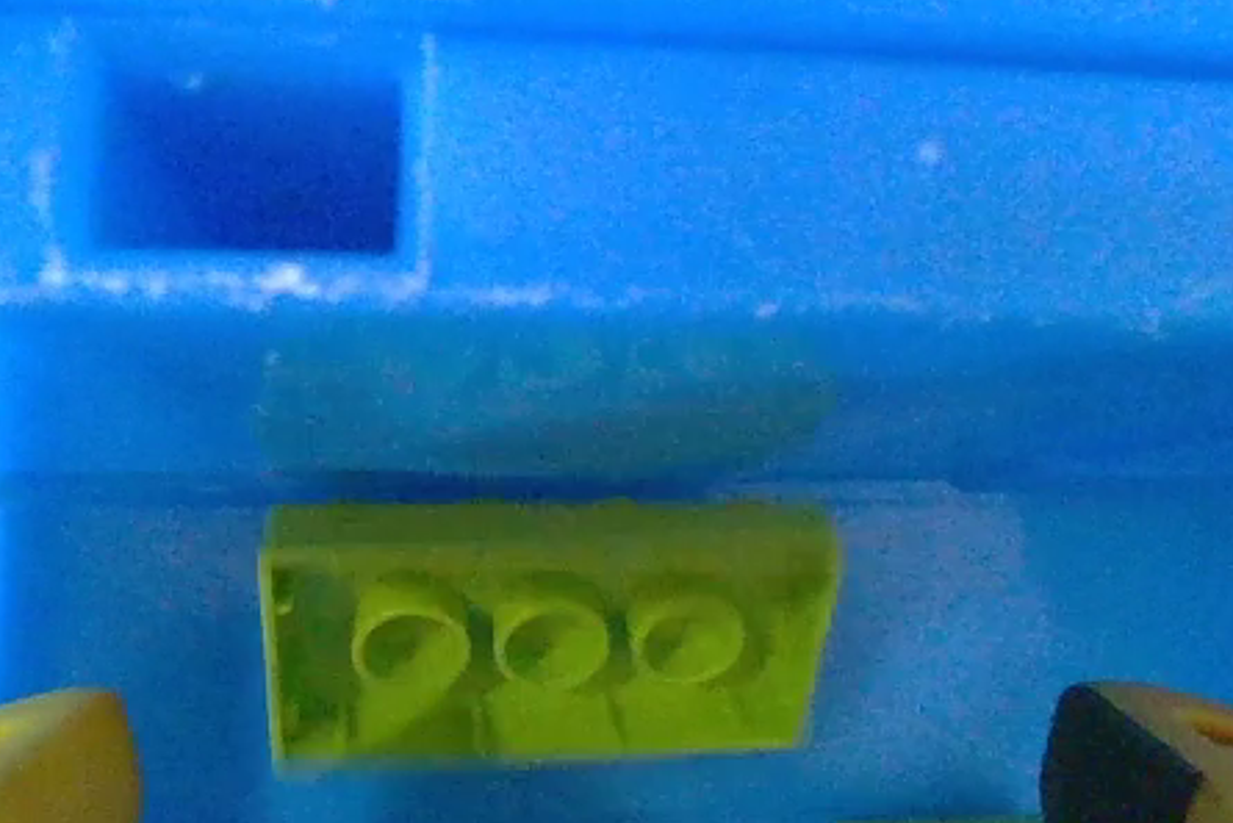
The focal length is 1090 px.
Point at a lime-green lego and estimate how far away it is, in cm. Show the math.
Location: (436, 630)
Opposite edges: (265, 635), (827, 625)
Apparent size = √((827 - 265)² + (635 - 625)²) = 562 px
True size ≈ 6.6 cm
Depth = focal length × true size / apparent size = 1090 × 6.6 / 562 = 12.8 cm
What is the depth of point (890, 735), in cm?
14.5
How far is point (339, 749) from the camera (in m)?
0.124
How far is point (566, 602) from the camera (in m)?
0.123
